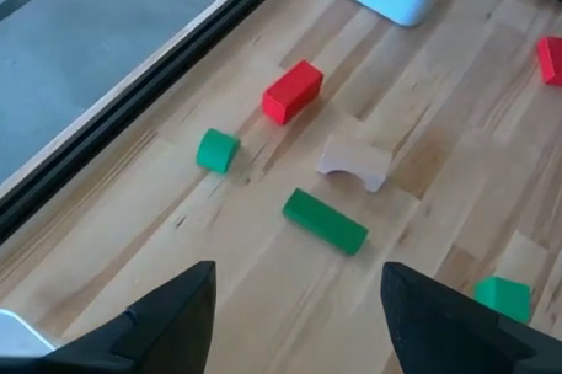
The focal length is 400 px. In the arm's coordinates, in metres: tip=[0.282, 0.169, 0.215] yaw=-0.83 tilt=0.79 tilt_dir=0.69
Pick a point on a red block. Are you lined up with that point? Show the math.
Red block: pixel (292, 89)
Going straight down, the gripper lands at: (267, 360)
Gap right in the image ~ 0.022 m
Gap up in the image ~ 0.248 m
Image right, in the arm's axes = (cos(yaw), sin(yaw)) = (cos(-0.83), sin(-0.83)) = (0.675, -0.738)
Image up, in the arm's axes = (-sin(yaw), cos(yaw)) = (0.738, 0.675)
Move = gap right * image right + gap up * image up = 0.022 * (0.675, -0.738) + 0.248 * (0.738, 0.675) = (0.198, 0.151) m
Goal = tip + move = (0.282, 0.169) + (0.198, 0.151) = (0.480, 0.320) m
Length of the move = sqrt(0.198**2 + 0.151**2) = 0.249 m
Lined up (within 0.02 m)? 0.249 >= 0.02, so no
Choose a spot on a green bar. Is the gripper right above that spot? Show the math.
Green bar: pixel (322, 219)
Going straight down, the gripper lands at: (267, 360)
Gap right in the image ~ 0.049 m
Gap up in the image ~ 0.118 m
Image right, in the arm's axes = (cos(yaw), sin(yaw)) = (cos(-0.83), sin(-0.83)) = (0.675, -0.738)
Image up, in the arm's axes = (-sin(yaw), cos(yaw)) = (0.738, 0.675)
Move = gap right * image right + gap up * image up = 0.049 * (0.675, -0.738) + 0.118 * (0.738, 0.675) = (0.120, 0.043) m
Goal = tip + move = (0.282, 0.169) + (0.120, 0.043) = (0.402, 0.212) m
Length of the move = sqrt(0.120**2 + 0.043**2) = 0.127 m
Lined up (within 0.02 m)? 0.127 >= 0.02, so no
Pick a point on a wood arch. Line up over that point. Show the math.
Wood arch: pixel (352, 163)
Going straight down, the gripper lands at: (267, 360)
Gap right in the image ~ 0.075 m
Gap up in the image ~ 0.167 m
Image right, in the arm's axes = (cos(yaw), sin(yaw)) = (cos(-0.83), sin(-0.83)) = (0.675, -0.738)
Image up, in the arm's axes = (-sin(yaw), cos(yaw)) = (0.738, 0.675)
Move = gap right * image right + gap up * image up = 0.075 * (0.675, -0.738) + 0.167 * (0.738, 0.675) = (0.174, 0.057) m
Goal = tip + move = (0.282, 0.169) + (0.174, 0.057) = (0.456, 0.226) m
Length of the move = sqrt(0.174**2 + 0.057**2) = 0.183 m
Already lined up (within 0.02 m)? 0.183 >= 0.02, so no
